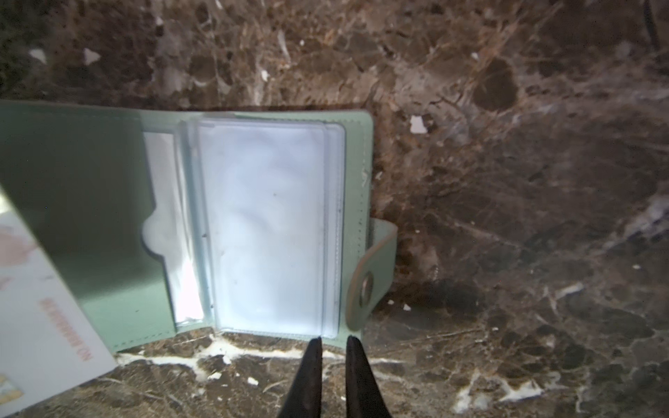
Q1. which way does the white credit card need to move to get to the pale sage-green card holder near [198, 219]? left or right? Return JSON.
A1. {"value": "right"}

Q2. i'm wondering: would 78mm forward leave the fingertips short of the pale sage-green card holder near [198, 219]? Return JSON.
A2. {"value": false}

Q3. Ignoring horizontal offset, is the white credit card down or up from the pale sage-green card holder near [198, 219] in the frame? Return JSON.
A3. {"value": "down"}

